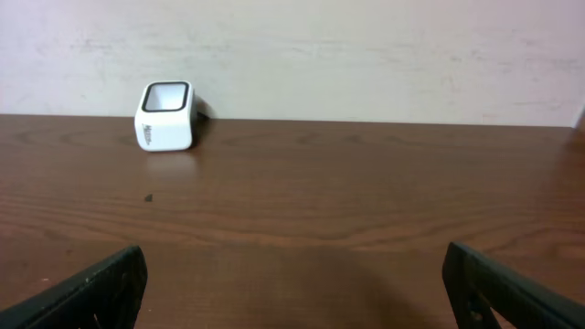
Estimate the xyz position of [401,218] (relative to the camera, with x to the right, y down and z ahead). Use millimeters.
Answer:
(138, 69, 365)

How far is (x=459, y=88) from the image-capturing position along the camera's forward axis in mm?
561

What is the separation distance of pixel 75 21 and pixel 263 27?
1.132ft

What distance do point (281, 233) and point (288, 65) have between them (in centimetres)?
34.1

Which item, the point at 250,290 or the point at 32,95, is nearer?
the point at 250,290

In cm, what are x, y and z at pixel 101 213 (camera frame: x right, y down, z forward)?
(-23.4, 6.2, 36.6)

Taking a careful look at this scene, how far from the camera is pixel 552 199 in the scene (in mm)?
402

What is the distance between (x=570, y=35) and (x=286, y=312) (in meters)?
0.646

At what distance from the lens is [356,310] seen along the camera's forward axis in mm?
261

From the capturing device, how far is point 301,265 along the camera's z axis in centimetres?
30.2

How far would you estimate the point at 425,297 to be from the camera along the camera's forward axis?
0.272m

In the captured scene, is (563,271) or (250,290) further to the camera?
(563,271)

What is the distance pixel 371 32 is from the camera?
1.704ft

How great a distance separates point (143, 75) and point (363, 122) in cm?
45.0

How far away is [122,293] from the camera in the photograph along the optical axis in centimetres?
8.0

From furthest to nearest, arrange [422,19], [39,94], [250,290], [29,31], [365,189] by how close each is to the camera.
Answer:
[39,94]
[29,31]
[422,19]
[365,189]
[250,290]

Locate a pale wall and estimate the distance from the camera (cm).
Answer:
[366, 55], 53.9 cm

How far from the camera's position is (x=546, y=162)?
0.488 m
